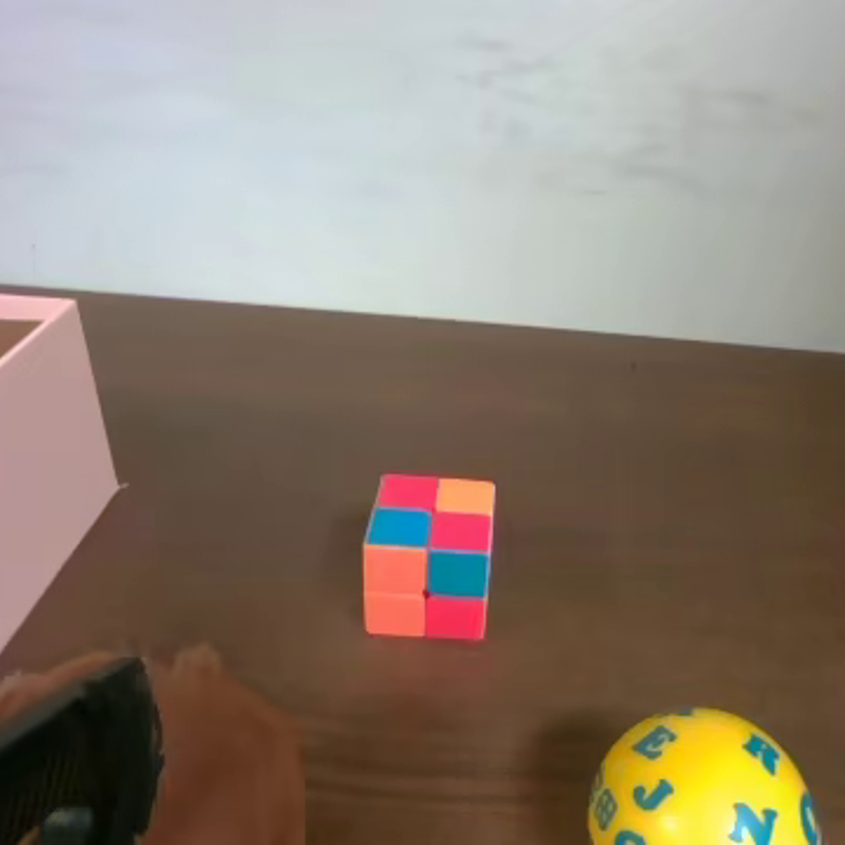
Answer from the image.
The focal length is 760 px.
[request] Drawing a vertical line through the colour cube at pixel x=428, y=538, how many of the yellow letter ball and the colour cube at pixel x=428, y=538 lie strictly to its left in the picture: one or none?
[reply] None
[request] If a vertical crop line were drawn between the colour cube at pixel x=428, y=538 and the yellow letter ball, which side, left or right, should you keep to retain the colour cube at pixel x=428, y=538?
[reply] Left
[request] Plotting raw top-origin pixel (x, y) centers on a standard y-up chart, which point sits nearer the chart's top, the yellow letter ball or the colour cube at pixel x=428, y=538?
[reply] The yellow letter ball
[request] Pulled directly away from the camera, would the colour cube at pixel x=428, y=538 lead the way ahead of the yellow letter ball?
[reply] Yes
